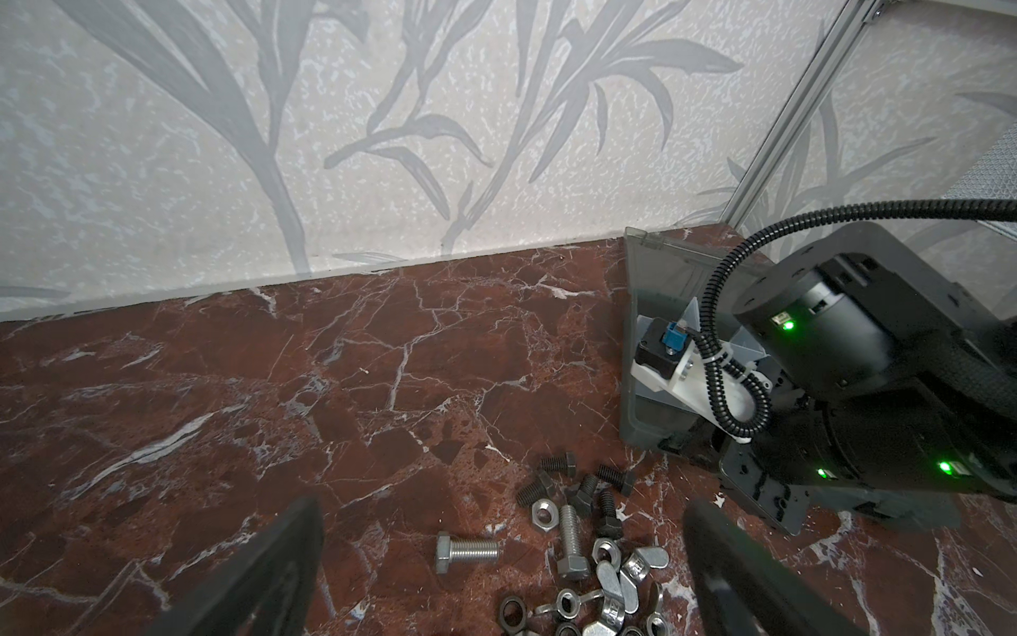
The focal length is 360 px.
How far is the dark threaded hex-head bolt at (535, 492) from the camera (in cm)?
32.5
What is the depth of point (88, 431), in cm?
31.8
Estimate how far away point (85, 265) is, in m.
0.41
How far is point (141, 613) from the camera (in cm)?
24.6
